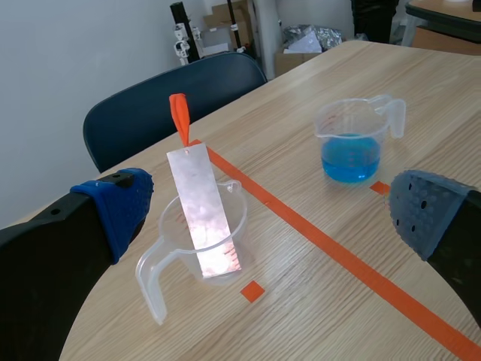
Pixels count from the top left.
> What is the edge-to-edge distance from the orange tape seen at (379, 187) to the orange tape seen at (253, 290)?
198 mm.
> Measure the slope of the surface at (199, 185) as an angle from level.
55 degrees.
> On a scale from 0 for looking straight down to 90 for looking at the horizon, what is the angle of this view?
50 degrees.
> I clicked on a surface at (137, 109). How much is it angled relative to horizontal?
54 degrees.
